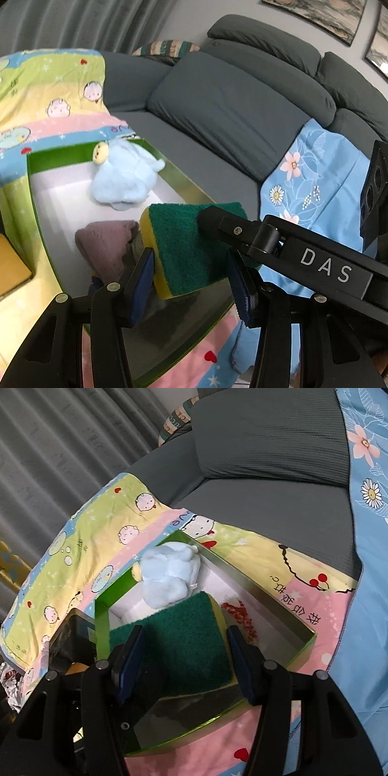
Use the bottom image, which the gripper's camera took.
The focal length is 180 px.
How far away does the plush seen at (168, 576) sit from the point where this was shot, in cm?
25.1 cm
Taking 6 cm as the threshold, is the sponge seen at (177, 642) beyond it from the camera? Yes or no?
yes
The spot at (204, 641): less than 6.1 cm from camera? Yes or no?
no
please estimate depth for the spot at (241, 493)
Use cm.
45.4 cm
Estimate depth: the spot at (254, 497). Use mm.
413 mm
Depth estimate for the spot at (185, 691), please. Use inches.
3.9 in
